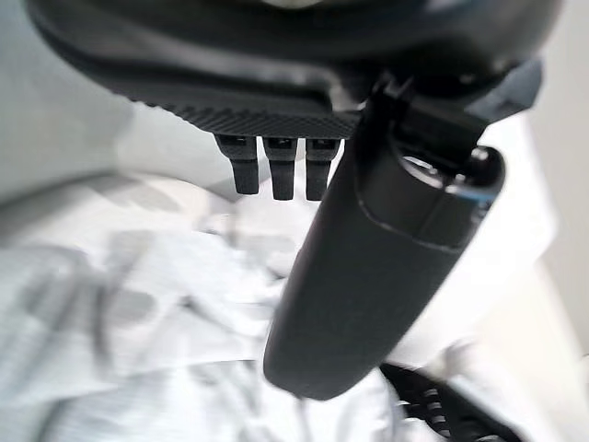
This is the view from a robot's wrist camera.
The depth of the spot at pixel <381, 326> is 8.1 centimetres.
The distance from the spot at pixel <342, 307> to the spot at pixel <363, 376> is 3.7 centimetres.
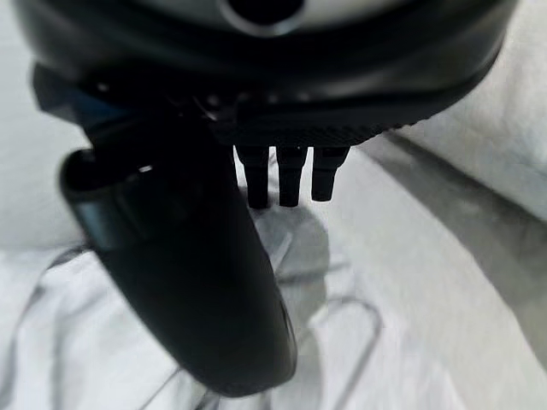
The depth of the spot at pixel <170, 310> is 6.6 centimetres.
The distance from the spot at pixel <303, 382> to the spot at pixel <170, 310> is 10.5 centimetres.
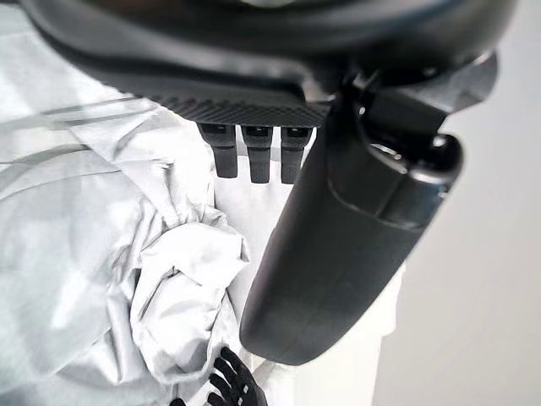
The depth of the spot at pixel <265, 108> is 6.1 centimetres.
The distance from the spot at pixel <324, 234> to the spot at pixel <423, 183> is 2.6 centimetres.
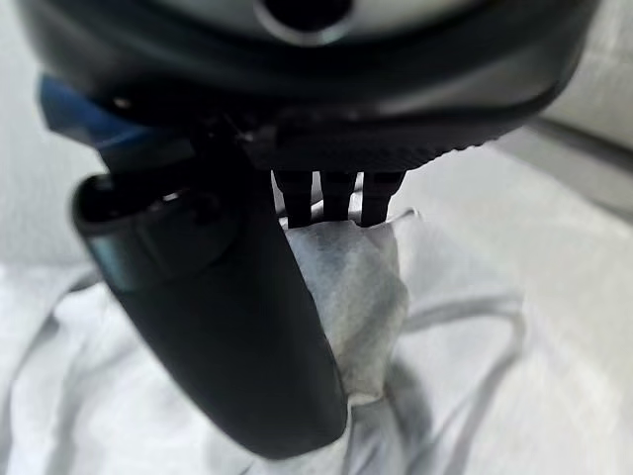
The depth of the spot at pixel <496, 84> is 5.3 centimetres.
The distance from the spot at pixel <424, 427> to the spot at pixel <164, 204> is 12.1 centimetres.
